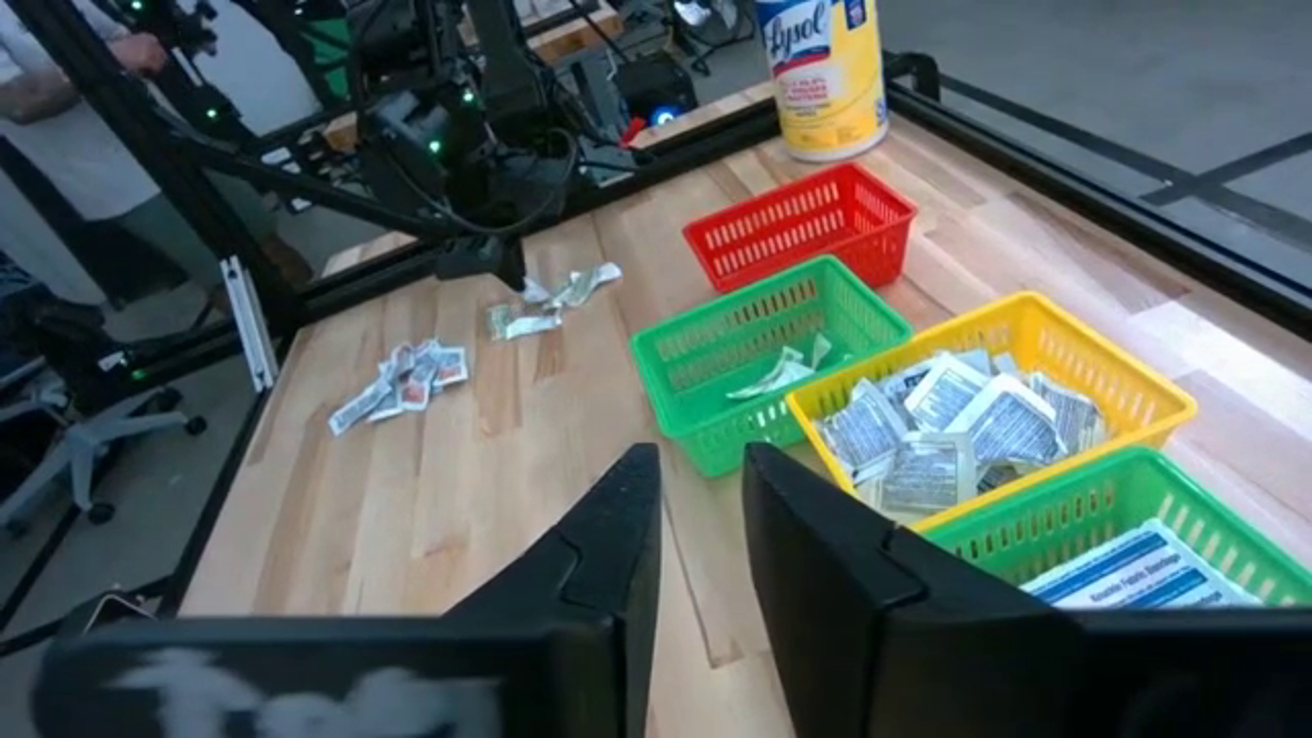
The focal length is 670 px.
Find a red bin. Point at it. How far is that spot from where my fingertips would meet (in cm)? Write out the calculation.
Where the fingertips would meet: at (717, 479), depth ≈ 10.9 cm
Red bin: at (835, 214), depth ≈ 56.2 cm
Forward = object depth − fingertip depth = 56.2 − 10.9 = 45.3 cm
Right of the fingertips ≈ 14.4 cm
Down from the fingertips ≈ -14.7 cm
Distance = √(forward² + right² + down²) = √(45.3² + 14.4² + (-14.7)²) = 49.8 cm
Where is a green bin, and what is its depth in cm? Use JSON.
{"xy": [708, 351], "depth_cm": 47.2}
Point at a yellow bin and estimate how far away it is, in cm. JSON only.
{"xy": [1021, 326], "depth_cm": 37.3}
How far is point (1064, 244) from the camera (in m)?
0.473
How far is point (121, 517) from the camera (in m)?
2.277
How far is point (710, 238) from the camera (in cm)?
55.5
